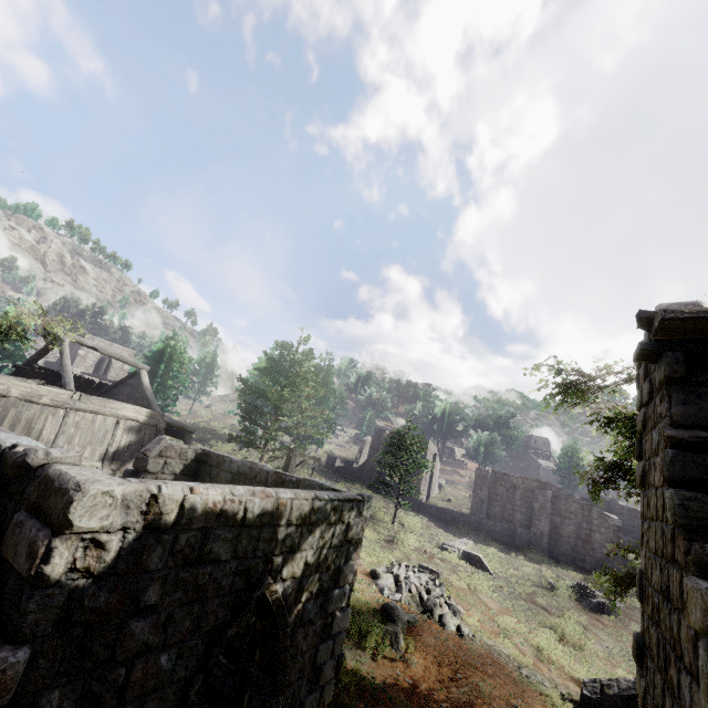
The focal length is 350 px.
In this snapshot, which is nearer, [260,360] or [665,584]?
[665,584]

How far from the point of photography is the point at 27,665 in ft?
9.65

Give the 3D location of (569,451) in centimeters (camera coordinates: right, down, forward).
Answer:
(3218, 1464, 5294)

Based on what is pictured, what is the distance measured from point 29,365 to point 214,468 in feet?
63.5

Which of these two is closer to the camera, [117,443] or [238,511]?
[238,511]

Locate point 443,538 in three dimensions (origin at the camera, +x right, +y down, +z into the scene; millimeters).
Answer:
(6757, 13975, 26859)

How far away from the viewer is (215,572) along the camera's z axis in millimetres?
4484

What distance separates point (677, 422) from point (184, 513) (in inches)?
235

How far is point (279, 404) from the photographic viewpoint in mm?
20922

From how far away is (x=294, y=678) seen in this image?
5949 millimetres

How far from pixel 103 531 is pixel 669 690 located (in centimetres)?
598

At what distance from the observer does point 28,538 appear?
315 cm

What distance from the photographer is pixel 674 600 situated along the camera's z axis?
3.72 m

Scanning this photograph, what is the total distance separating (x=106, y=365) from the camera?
162 feet

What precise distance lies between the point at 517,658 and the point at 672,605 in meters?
13.2

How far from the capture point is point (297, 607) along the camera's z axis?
591 cm

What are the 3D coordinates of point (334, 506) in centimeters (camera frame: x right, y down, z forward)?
(-37, 289, 672)

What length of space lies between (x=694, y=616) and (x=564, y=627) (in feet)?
63.2

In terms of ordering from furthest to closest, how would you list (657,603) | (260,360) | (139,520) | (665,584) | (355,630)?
1. (260,360)
2. (355,630)
3. (657,603)
4. (665,584)
5. (139,520)

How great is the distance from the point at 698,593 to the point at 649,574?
2.52 meters

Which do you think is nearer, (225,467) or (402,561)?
(225,467)

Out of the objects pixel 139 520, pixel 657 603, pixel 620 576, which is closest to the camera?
pixel 139 520

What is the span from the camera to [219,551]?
4.53m
